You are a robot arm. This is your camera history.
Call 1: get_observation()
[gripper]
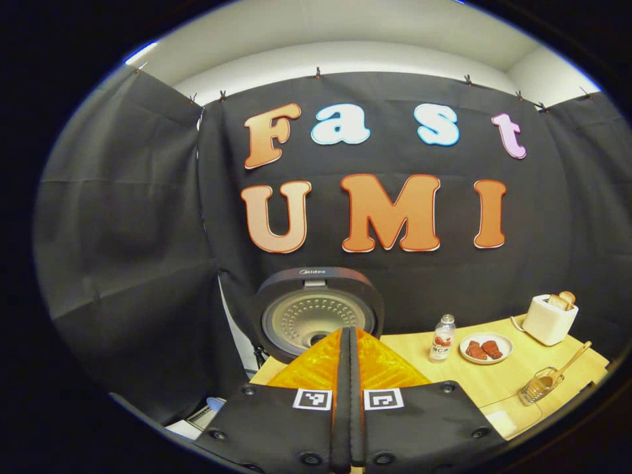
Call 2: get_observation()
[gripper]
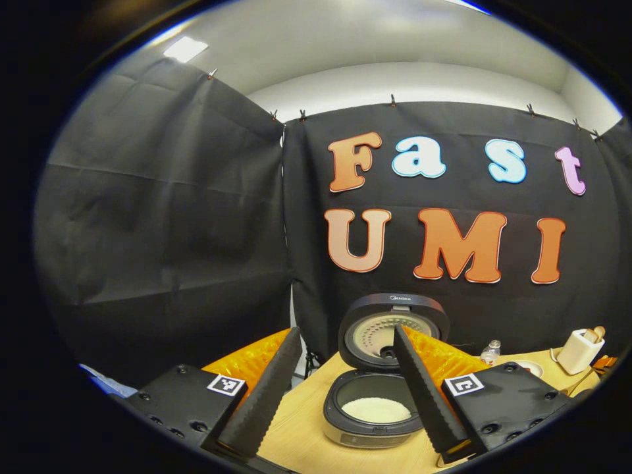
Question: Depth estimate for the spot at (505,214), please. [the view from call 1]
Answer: 58.3 cm

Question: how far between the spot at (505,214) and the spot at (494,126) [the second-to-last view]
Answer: 46.9 cm

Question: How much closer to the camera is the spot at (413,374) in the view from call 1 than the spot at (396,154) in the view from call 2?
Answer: 73.7 cm

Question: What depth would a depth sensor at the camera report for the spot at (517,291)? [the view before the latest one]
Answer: 57.9 cm

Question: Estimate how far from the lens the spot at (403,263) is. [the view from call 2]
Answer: 77.9 cm

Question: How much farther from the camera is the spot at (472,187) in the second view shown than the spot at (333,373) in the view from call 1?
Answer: 55.4 cm

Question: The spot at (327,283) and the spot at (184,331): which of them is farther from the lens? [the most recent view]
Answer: The spot at (327,283)

